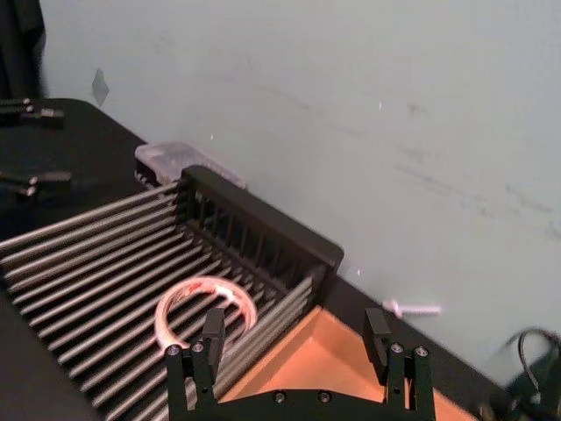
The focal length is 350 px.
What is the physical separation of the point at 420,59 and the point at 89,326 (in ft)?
1.246

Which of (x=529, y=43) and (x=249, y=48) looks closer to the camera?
(x=529, y=43)

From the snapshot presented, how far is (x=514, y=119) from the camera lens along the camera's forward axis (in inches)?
11.19

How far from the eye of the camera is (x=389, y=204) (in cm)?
38.0

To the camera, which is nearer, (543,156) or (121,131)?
(543,156)

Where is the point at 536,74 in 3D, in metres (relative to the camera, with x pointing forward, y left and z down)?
(0.267, -0.198, -0.111)

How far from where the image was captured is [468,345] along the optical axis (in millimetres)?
371

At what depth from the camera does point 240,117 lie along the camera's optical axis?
48.3 cm

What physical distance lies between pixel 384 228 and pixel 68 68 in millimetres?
786

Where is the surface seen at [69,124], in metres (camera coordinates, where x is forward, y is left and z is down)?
(0.648, 0.403, -0.173)

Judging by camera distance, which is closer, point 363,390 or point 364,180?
point 363,390

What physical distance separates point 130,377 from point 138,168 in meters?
0.328

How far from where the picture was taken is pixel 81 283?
33.1 centimetres

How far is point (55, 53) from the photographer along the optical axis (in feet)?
2.595

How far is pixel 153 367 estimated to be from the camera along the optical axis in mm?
287

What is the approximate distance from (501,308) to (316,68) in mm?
316

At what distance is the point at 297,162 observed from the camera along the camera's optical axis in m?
0.443

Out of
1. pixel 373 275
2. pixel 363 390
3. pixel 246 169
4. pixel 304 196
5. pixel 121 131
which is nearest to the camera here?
pixel 363 390

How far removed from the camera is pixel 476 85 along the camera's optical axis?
294 millimetres

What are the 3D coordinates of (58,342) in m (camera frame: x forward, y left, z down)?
(0.279, 0.183, 0.104)

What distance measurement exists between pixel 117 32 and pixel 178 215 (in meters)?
0.408

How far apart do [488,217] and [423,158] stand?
8.2cm

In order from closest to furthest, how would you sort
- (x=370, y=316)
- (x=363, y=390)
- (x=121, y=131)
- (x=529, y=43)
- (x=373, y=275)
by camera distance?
(x=370, y=316)
(x=529, y=43)
(x=363, y=390)
(x=373, y=275)
(x=121, y=131)
